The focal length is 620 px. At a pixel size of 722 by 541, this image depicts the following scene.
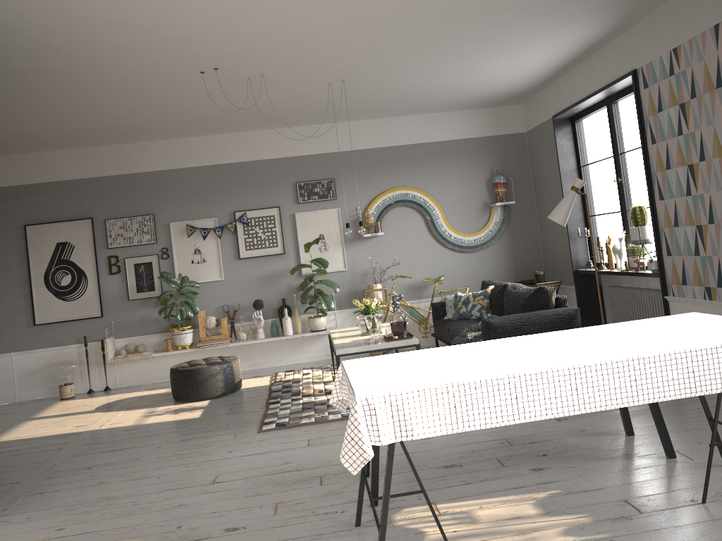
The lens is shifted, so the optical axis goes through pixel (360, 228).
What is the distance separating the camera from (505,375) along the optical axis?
232 cm

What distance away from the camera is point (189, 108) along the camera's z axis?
648cm

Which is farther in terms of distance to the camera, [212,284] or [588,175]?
[212,284]

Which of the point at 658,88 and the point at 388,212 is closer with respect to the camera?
the point at 658,88

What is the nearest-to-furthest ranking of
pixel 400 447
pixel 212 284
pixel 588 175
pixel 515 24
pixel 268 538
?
1. pixel 268 538
2. pixel 400 447
3. pixel 515 24
4. pixel 588 175
5. pixel 212 284

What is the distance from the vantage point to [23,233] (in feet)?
25.1

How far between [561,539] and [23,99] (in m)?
5.39

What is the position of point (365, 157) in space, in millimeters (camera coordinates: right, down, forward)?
(59, -915, 8096)

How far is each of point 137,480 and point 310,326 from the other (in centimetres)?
373

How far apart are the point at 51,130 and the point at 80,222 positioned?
140 cm

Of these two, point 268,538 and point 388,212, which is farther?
point 388,212

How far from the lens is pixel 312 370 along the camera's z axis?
23.3 feet

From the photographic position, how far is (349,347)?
17.4ft

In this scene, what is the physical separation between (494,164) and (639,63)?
2.89m

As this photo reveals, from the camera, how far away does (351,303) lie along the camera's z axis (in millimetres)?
7987

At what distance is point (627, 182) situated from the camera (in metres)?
6.39

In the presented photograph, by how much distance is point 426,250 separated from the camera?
8107 mm

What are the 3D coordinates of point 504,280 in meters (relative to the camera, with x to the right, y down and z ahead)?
(1.88, 0.68, 8.19)

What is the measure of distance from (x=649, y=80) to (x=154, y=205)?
225 inches

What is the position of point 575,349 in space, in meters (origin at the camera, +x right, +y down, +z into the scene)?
(0.92, 0.52, 2.66)

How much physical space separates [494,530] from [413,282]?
210 inches

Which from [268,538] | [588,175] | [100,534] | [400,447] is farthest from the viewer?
[588,175]

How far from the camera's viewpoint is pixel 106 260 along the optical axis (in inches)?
304
